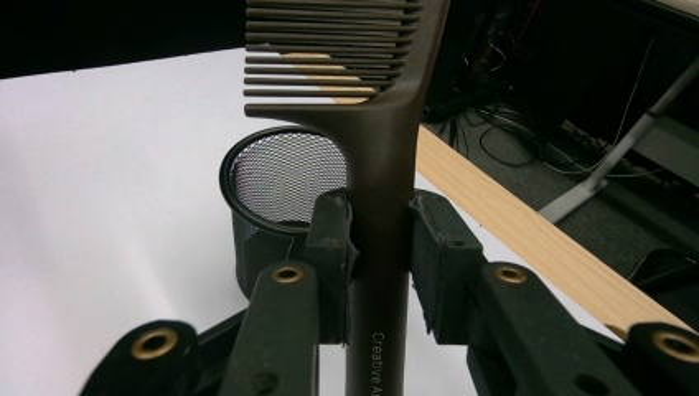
From the camera, how far is point (469, 83), in centimetres? Reply in plain English.
Relative to the camera, point (469, 83) sits at a depth of 170.1 cm.
From the camera, how far is point (35, 312), in centimetres? Reply in plain English.
Relative to the camera, point (35, 312) sits at a depth of 22.2 cm.
From the camera, how far is point (412, 258), in centimetres? Reply in plain English.
Relative to the camera, point (412, 258) sits at a depth of 9.4 cm.
